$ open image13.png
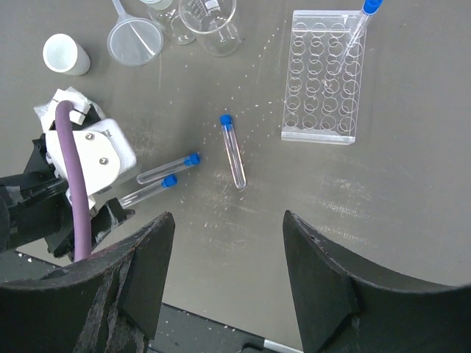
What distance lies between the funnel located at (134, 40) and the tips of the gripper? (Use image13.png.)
28.2 centimetres

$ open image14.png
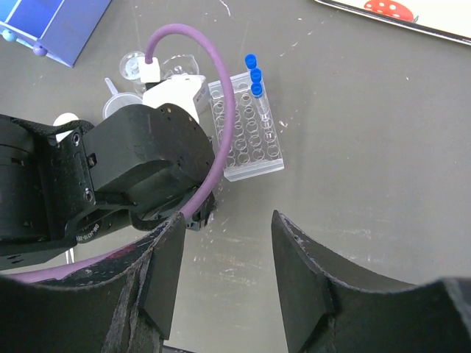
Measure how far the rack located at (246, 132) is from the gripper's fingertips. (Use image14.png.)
26.6 centimetres

